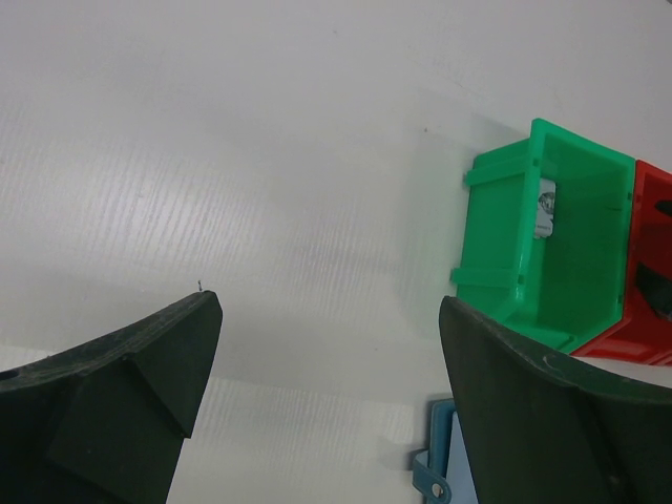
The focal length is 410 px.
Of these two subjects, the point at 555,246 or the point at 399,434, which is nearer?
the point at 399,434

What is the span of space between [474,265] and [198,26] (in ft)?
0.921

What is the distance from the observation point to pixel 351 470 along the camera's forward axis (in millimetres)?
324

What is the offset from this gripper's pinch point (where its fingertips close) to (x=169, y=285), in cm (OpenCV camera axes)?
(-11.2, 0.4, 12.9)

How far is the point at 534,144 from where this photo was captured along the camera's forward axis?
0.304 meters

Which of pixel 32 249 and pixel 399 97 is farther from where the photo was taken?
pixel 399 97

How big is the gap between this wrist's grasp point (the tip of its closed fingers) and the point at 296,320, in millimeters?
167

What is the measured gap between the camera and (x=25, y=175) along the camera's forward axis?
0.249 meters

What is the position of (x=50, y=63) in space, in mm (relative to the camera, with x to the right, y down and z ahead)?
(-182, -121, 255)

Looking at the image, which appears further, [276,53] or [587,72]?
[587,72]

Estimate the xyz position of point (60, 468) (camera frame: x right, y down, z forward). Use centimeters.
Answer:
(-4.7, 3.6, 6.8)

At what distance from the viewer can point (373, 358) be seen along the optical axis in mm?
335

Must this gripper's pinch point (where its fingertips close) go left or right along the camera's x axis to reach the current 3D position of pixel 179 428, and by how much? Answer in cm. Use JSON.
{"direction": "left", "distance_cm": 4.0}

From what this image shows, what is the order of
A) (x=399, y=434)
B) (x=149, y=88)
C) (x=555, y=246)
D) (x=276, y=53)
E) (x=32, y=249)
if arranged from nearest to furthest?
(x=32, y=249) < (x=149, y=88) < (x=276, y=53) < (x=399, y=434) < (x=555, y=246)

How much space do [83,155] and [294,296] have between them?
169mm

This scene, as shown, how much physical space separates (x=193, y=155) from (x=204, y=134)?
0.017 meters

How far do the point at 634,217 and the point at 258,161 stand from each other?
12.42 inches

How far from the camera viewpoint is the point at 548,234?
0.402m

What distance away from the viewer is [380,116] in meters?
0.343

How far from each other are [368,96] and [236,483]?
0.314 meters

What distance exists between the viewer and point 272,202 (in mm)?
306

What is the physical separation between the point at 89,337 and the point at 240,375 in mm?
101

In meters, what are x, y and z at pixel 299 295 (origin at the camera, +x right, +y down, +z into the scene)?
(-0.031, 0.030, 0.312)

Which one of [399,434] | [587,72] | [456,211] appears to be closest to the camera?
[399,434]

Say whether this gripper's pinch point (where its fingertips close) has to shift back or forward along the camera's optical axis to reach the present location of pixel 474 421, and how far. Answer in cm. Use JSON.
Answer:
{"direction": "back", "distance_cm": 4.2}

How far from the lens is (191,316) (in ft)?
0.400

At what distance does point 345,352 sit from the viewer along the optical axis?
12.82 inches
